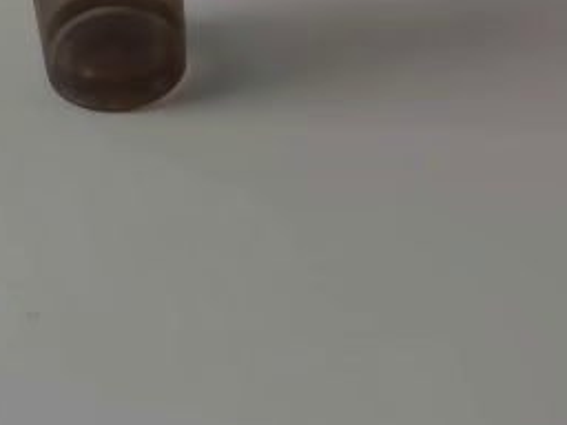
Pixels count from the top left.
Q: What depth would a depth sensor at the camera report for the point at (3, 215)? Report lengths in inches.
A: 20.9 inches
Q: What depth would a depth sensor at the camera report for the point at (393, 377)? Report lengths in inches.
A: 19.0 inches
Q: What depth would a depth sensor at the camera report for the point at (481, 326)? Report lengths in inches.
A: 19.7 inches
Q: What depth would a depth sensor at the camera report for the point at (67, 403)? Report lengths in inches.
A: 18.4 inches
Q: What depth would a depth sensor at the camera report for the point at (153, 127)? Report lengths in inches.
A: 22.3 inches
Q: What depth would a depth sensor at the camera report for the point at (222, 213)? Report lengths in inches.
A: 21.1 inches
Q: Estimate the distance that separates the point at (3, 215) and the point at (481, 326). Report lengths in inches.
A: 7.5 inches
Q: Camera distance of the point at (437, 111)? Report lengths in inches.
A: 22.8 inches
